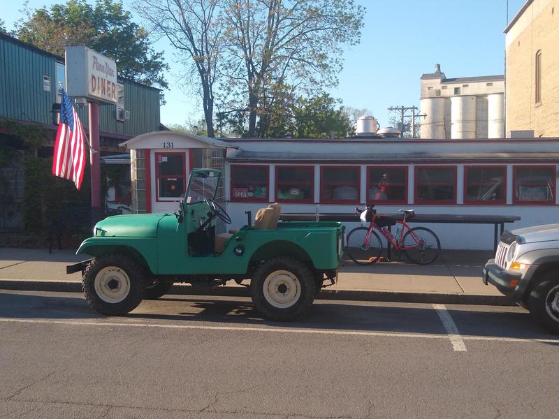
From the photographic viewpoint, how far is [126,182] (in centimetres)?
1566

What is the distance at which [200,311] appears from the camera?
839 centimetres

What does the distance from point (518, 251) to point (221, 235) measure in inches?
156

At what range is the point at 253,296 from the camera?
7758 mm

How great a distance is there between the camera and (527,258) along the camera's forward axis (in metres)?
7.16

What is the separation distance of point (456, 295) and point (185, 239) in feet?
14.1

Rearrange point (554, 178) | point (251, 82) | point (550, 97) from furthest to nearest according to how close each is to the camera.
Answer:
point (251, 82), point (550, 97), point (554, 178)

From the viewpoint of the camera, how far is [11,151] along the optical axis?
16.8 meters

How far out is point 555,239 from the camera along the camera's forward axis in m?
7.14

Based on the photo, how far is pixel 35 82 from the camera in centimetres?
1930

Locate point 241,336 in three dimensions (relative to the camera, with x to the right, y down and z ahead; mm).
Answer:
(-455, 1523, 6996)

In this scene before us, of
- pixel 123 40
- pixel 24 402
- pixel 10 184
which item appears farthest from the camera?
pixel 123 40

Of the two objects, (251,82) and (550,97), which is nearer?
(550,97)

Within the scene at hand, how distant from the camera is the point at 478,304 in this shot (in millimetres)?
9000

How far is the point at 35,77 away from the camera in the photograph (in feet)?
63.4

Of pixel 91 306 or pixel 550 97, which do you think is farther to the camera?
pixel 550 97

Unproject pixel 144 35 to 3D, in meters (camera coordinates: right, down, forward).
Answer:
(-7.44, -9.55, 32.22)

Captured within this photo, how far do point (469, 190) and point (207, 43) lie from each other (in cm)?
1984

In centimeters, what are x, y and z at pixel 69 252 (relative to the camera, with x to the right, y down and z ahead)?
(-479, 98, 1337)

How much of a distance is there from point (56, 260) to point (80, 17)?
32.3 metres

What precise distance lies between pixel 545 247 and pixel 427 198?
22.0 feet

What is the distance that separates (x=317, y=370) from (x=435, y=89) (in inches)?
2569

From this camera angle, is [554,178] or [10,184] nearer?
[554,178]
